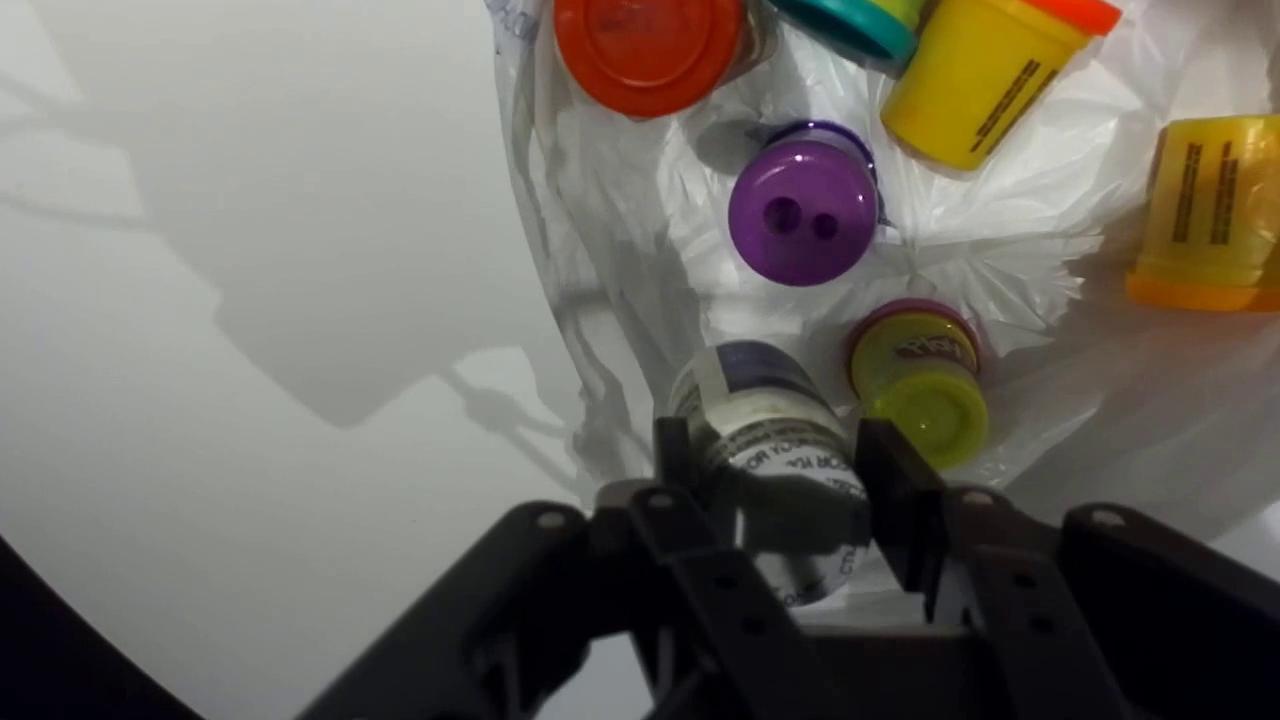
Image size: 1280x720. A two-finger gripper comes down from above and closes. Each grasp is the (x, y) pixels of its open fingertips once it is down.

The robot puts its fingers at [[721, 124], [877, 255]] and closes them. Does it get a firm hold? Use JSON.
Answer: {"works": false, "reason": "blocked"}

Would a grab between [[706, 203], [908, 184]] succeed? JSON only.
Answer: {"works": true}

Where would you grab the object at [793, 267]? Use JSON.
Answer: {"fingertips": [[714, 287], [906, 98]]}

